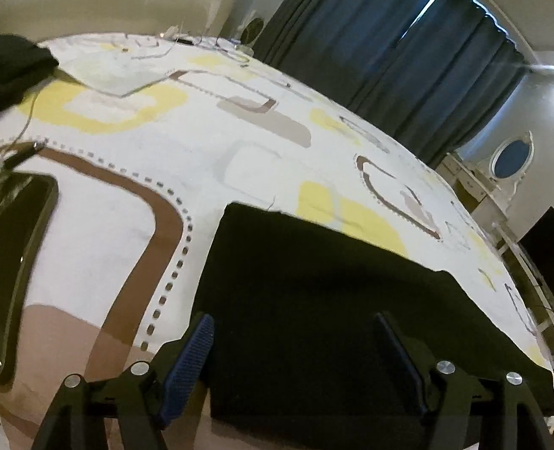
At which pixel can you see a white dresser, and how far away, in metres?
(499,185), 2.136 metres

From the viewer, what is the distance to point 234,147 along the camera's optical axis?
334 millimetres

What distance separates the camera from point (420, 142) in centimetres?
286.7

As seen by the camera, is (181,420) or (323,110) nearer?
(181,420)

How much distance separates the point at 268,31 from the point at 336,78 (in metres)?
0.973

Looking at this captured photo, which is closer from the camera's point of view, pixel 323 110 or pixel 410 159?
pixel 323 110

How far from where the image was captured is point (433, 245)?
1.503ft

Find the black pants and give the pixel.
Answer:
[325, 312]

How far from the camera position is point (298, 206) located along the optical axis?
29.6 centimetres

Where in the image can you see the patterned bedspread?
[215,134]

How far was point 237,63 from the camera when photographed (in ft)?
3.019

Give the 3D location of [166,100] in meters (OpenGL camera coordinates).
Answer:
(-0.178, 0.202, -0.357)

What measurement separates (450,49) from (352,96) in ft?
4.874

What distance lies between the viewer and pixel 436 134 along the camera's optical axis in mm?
2760

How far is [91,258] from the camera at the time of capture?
0.130 m

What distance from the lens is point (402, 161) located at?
104.4 cm

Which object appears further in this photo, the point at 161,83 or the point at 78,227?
the point at 161,83

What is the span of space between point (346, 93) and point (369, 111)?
0.351 m

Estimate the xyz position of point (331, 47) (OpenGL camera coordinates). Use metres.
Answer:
(0.575, 2.028, -2.402)

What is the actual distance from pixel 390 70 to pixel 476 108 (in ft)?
4.334
